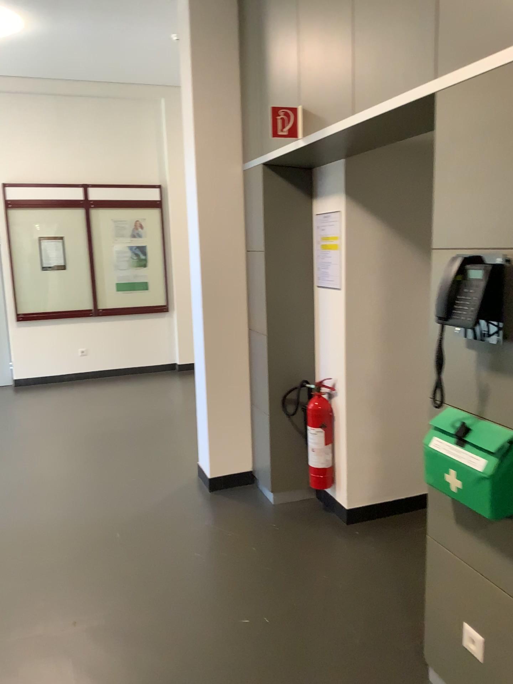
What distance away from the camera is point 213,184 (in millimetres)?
3576

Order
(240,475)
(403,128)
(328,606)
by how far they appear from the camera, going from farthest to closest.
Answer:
(240,475)
(328,606)
(403,128)

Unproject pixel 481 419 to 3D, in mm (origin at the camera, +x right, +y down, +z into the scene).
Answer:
(693, 261, 1746)

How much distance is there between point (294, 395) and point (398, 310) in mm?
826

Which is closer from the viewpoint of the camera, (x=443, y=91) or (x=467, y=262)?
(x=467, y=262)

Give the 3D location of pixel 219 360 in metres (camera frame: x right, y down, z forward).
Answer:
(-0.24, 0.17, 3.76)

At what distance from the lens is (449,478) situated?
5.57ft

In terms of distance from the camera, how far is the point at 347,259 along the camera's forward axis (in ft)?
10.00

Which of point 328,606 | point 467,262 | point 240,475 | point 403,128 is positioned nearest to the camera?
point 467,262

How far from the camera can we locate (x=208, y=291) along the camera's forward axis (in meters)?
3.73

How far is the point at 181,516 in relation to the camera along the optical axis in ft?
11.3

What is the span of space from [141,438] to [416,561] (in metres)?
2.65

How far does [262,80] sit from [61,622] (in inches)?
115

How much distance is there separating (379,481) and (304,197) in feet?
5.66

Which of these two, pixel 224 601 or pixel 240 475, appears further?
pixel 240 475

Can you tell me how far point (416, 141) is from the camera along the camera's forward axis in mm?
2980

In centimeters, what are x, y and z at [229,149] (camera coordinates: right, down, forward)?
(-16, -115, 353)

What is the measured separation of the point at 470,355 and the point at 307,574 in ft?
5.26

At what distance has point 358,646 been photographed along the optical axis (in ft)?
7.57

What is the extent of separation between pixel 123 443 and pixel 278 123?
2988 millimetres

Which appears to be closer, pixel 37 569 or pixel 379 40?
pixel 379 40

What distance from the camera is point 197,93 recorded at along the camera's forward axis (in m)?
3.47

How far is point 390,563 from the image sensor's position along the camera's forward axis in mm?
2879
